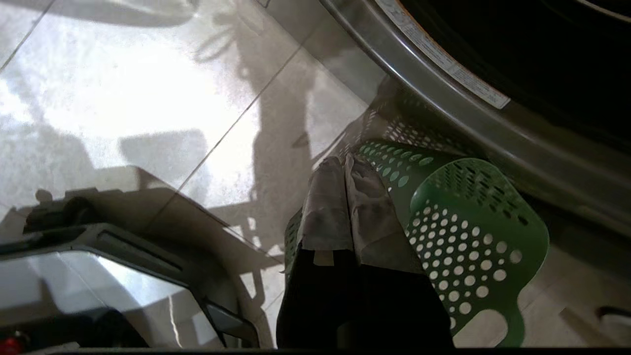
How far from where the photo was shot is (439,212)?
683 millimetres

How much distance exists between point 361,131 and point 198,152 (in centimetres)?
33.8

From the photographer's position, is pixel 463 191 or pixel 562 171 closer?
pixel 562 171

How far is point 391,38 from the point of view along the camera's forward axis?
13.09 inches

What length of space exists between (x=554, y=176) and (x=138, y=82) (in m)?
0.637

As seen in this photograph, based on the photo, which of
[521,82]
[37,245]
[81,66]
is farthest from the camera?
[81,66]

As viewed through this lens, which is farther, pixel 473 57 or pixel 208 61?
pixel 208 61

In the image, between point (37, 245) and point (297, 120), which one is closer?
point (37, 245)

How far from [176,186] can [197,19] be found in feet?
1.029

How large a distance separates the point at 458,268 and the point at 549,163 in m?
0.315

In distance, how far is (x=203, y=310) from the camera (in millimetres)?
469

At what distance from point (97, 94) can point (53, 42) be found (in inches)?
3.83

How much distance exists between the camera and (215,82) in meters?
0.594

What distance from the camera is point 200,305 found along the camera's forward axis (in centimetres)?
46.7

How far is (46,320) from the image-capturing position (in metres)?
0.402

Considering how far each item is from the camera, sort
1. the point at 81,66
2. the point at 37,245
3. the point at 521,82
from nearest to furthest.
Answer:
the point at 521,82 < the point at 37,245 < the point at 81,66

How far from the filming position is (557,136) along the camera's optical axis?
308 mm

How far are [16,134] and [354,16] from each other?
611mm

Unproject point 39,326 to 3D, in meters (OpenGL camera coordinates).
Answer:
(-0.356, -0.192, -0.404)

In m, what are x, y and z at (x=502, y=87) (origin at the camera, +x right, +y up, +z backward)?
(0.168, 0.081, -0.285)

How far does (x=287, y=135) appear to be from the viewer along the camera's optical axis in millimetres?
655

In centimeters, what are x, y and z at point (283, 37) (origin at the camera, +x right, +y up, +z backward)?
(-6.3, 26.2, -59.7)

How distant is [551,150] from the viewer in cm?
32.1
